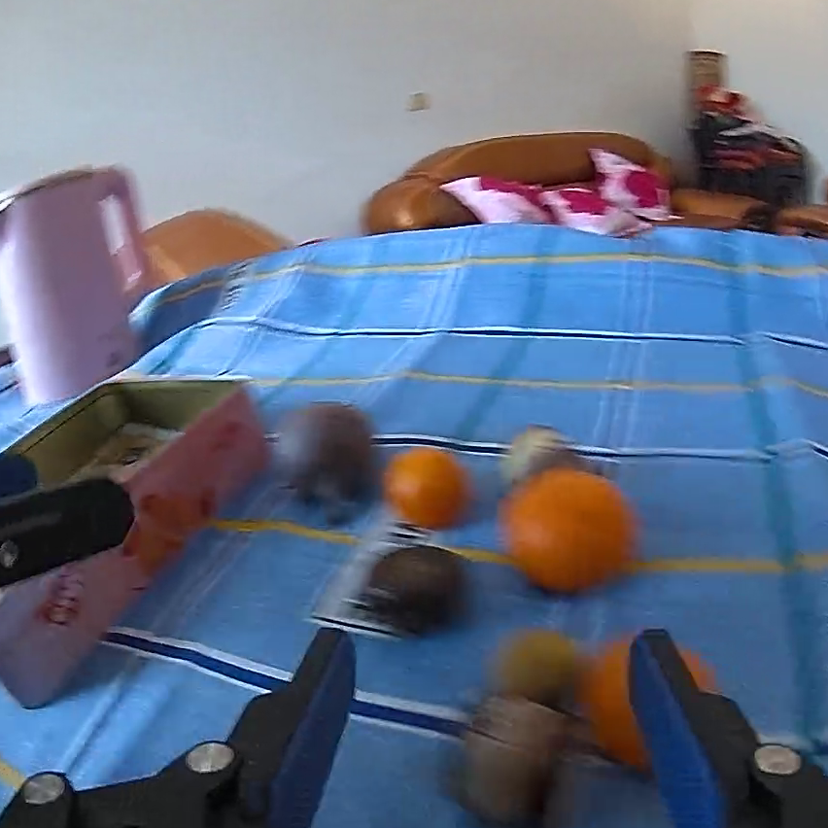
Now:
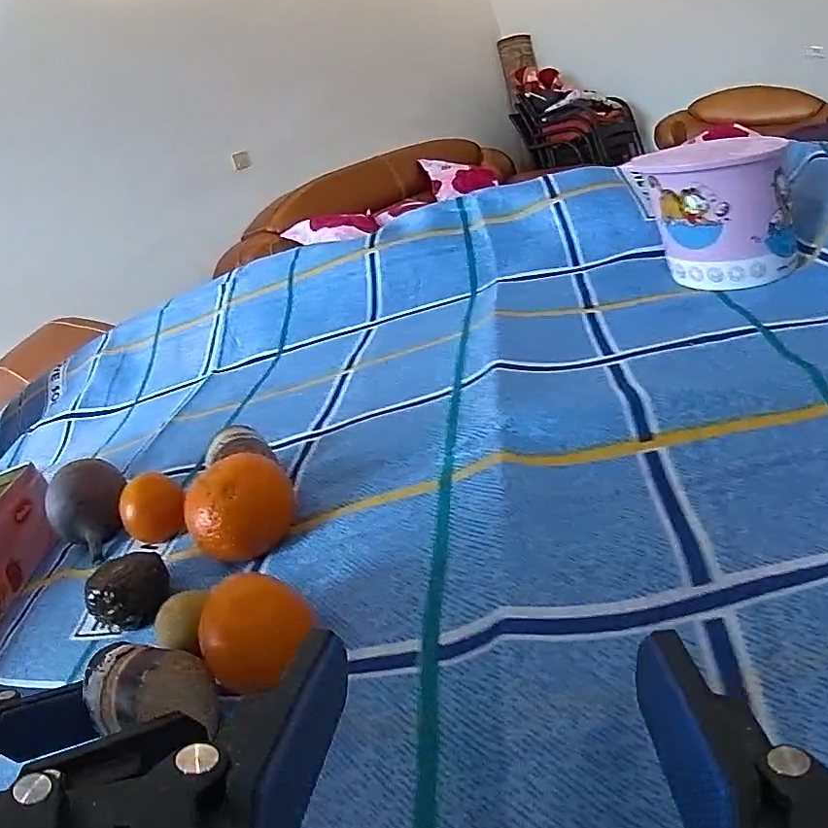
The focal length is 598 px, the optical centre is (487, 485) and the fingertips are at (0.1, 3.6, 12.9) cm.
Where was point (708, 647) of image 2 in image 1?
out of view
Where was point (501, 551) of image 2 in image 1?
out of view
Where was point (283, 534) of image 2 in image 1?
[618, 574]
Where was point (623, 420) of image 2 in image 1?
out of view
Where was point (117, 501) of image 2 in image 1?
[376, 466]
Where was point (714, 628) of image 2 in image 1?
out of view
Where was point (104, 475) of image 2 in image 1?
[364, 430]
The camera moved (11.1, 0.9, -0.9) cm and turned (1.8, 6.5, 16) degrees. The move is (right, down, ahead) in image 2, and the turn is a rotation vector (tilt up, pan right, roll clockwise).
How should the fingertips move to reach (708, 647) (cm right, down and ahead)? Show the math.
Match in image 1: out of view, so can't triangulate
Depth by eye ≈ 13.7 cm
Right of the camera ≈ 5.5 cm
Down from the camera ≈ 4.0 cm
From the fingertips = (right, down, depth) - fingertips = (5.5, 4.0, 13.7) - (0.1, 3.6, 12.9) = (5.4, 0.4, 0.8) cm
If I closed now, would that point be between the fingertips? no
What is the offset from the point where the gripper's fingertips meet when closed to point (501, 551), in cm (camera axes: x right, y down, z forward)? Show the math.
Match in image 1: out of view, so can't triangulate
Depth by eye ≈ 18.2 cm
Right of the camera = (x - centre x) × depth / focal length = (501 - 487) × 18.2 / 598 = 0.4 cm
Down from the camera = (y - centre y) × depth / focal length = (551 - 485) × 18.2 / 598 = 2.0 cm
From the fingertips = (right, down, depth) - fingertips = (0.4, 2.0, 18.2) - (0.1, 3.6, 12.9) = (0.3, -1.6, 5.3) cm
If I closed now, would that point be between the fingertips? no
